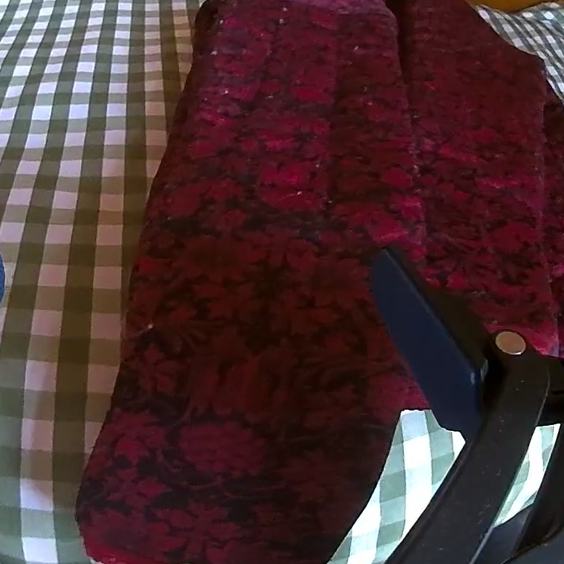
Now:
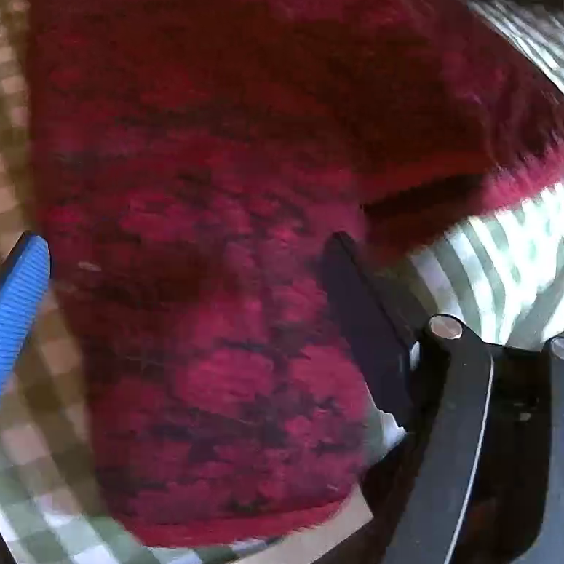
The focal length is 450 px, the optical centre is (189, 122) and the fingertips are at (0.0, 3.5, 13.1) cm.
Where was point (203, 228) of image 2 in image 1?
[263, 316]
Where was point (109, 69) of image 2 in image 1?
[237, 151]
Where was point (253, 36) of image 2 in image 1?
[379, 157]
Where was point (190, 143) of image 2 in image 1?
[281, 239]
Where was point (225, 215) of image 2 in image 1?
[288, 311]
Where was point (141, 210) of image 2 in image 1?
[215, 283]
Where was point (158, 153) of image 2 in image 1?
[250, 240]
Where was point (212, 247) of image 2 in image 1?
[264, 335]
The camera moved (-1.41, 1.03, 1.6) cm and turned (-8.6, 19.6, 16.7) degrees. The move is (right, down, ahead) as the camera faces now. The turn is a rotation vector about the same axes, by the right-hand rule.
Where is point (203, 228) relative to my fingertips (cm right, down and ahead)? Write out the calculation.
In image 1: (263, 316)
Lens distortion: too large to triangulate
Estimated depth ≈ 14.0 cm
Right of the camera = (x − centre x) × depth ÷ focal length = (203 − 189) × 14.0 ÷ 450 = 0.4 cm
Down from the camera = (y − centre y) × depth ÷ focal length = (228 − 122) × 14.0 ÷ 450 = 3.3 cm
Offset = (right, down, depth) − fingertips = (0.4, 3.3, 14.0) − (0.0, 3.5, 13.1) = (0.4, -0.2, 0.9) cm
Is that point where the fingertips would close? maybe
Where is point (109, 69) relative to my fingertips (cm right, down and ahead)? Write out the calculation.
In image 1: (237, 151)
Lens distortion: too large to triangulate
Estimated depth ≈ 20.0 cm
Right of the camera = (x − centre x) × depth ÷ focal length = (109 − 189) × 20.0 ÷ 450 = -3.6 cm
Down from the camera = (y − centre y) × depth ÷ focal length = (69 − 122) × 20.0 ÷ 450 = -2.4 cm
Offset = (right, down, depth) − fingertips = (-3.6, -2.4, 20.0) − (0.0, 3.5, 13.1) = (-3.6, -5.9, 6.9) cm
Is that point where the fingertips would close? no
